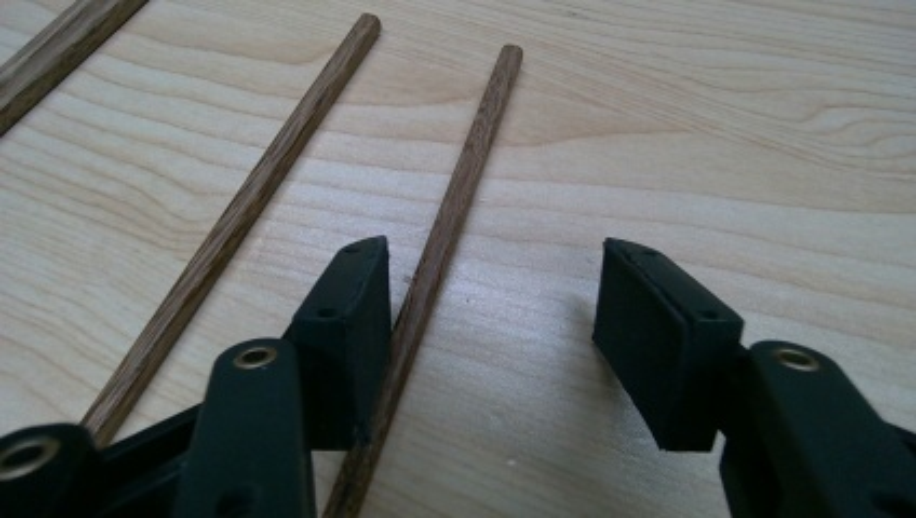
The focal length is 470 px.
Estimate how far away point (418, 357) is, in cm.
10.6
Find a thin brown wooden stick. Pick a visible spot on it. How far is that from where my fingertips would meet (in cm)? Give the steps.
Where the fingertips would meet: pixel (494, 286), depth ≈ 11.2 cm
Thin brown wooden stick: pixel (74, 35), depth ≈ 14.8 cm
Forward = object depth - fingertip depth = 14.8 - 11.2 = 3.6 cm
Right of the fingertips ≈ -13.0 cm
Down from the fingertips ≈ -7.7 cm
Distance = √(forward² + right² + down²) = √(3.6² + (-13.0)² + (-7.7)²) = 15.5 cm
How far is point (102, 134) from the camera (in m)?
0.136
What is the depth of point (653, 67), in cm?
15.1
